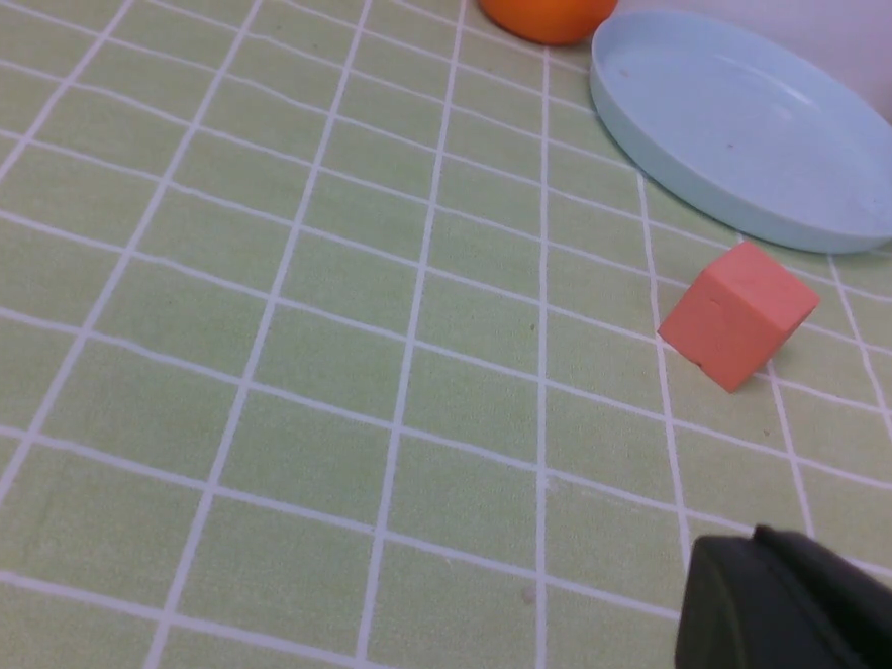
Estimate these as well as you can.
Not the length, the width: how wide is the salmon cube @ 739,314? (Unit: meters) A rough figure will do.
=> 0.04
